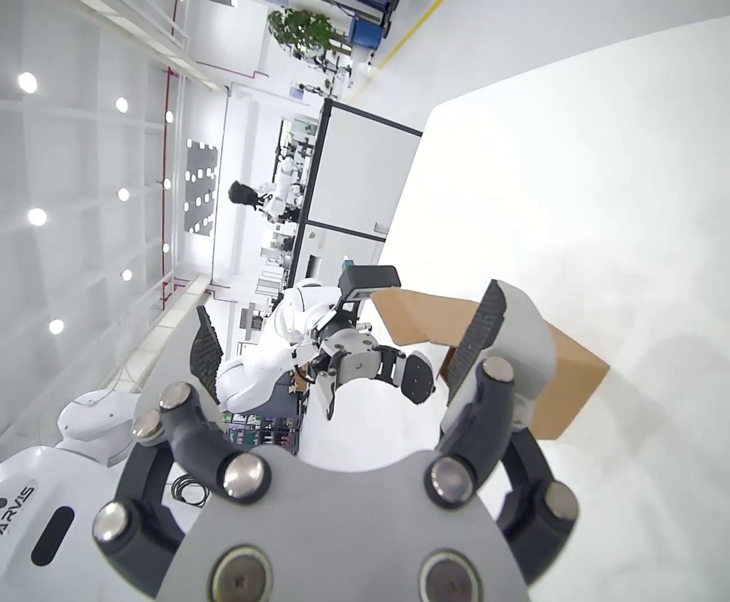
what's the real distance the spot at 203,56 to the spot at 348,95
a: 3398 millimetres b: 6341 millimetres c: 11834 millimetres d: 22083 millimetres
a
I'd like the distance from the camera to the spot at 358,286.
a: 173 millimetres b: 300 millimetres c: 99 millimetres d: 521 millimetres
b
Looking at this photo, what's the depth of the spot at 72,142?
a: 4067 millimetres b: 2254 millimetres
a
Checking: how far is the spot at 348,95 from my camera right now?
a: 9787 millimetres b: 2578 millimetres c: 19067 millimetres d: 5023 millimetres
d
depth of the spot at 599,28
a: 3435 millimetres b: 1704 millimetres c: 845 millimetres
c
How far into the scene is the spot at 296,277, counting from the camera?
a: 708 millimetres b: 1032 millimetres
b
Please give distance of the spot at 358,286 from the spot at 599,28.
a: 1443 millimetres b: 2468 millimetres
a
Estimate the true distance between the spot at 72,142 and the spot at 315,290.
a: 2214 millimetres b: 6175 millimetres c: 3117 millimetres d: 4387 millimetres
b
